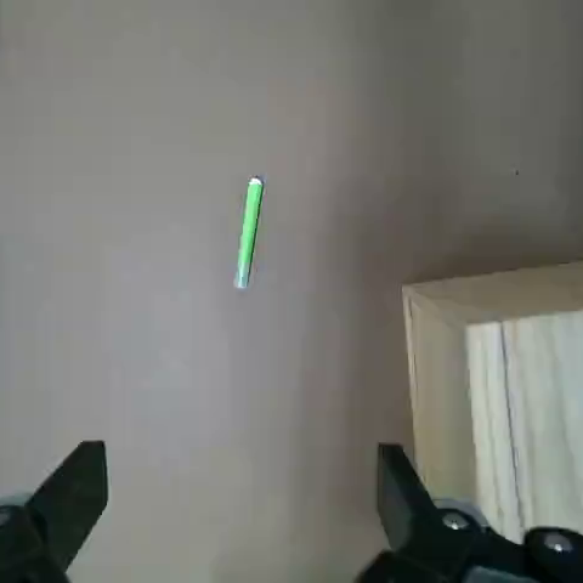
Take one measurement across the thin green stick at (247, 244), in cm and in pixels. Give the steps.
True size ≈ 13.7 cm
Edge pixels: (241, 289), (256, 177)
Size in the image = √((256 − 241)² + (289 − 177)²) = 113 px
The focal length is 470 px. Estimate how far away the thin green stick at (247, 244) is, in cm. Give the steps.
Depth = focal length × true size / size in the image = 470 × 13.7 / 113 = 57.0 cm
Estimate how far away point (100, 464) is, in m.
0.140
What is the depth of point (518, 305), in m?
0.417
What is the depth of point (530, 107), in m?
0.540
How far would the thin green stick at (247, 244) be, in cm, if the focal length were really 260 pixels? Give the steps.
Depth = focal length × true size / size in the image = 260 × 13.7 / 113 = 31.5 cm
